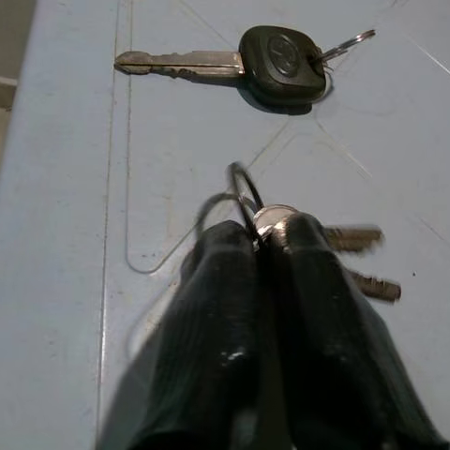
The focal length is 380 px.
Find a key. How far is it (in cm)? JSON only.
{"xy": [279, 63], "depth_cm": 13.3}
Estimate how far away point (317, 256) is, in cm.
7.9
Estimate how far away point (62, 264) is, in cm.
8.8
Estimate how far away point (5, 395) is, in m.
0.072
